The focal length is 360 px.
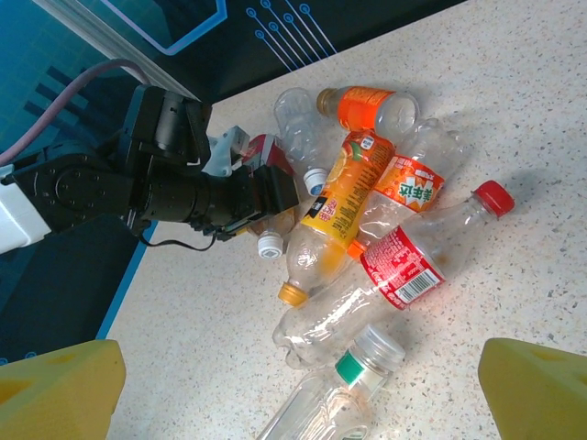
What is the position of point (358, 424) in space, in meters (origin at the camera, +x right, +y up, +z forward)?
(0.053, -0.167, 0.295)

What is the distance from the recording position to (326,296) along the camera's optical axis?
1.099ft

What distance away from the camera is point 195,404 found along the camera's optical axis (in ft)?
1.49

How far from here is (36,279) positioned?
0.68 meters

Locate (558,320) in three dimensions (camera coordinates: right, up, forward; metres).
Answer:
(0.190, -0.070, 0.256)

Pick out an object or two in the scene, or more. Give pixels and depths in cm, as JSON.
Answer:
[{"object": "green-banded bottle", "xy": [352, 380], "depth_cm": 28.7}, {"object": "orange-capped bottle", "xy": [335, 211], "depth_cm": 37.2}, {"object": "red-capped bottle", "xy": [394, 266], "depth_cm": 29.3}, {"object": "orange-labelled bottle", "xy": [367, 104], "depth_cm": 39.9}]

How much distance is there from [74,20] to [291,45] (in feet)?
1.48

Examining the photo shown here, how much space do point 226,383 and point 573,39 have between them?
0.52 metres

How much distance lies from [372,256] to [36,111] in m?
0.72

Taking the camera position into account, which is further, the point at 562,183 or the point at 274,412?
the point at 274,412

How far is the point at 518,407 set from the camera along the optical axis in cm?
7.8

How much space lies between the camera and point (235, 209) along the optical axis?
39.5cm

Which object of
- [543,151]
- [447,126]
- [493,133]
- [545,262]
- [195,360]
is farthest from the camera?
[195,360]

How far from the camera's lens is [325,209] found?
1.231 ft

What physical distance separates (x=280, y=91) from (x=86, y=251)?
0.51 meters

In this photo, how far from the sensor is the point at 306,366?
335 millimetres

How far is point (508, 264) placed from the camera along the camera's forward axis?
29.4 cm

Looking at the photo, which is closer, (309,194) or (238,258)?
(309,194)
